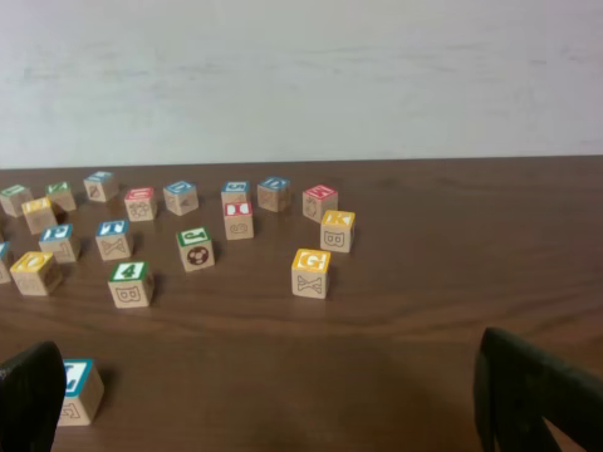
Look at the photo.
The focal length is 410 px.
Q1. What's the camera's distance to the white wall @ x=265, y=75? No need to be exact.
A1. 56 cm

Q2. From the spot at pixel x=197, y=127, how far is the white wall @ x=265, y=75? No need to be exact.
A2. 13 cm

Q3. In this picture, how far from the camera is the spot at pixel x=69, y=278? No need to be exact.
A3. 38 cm

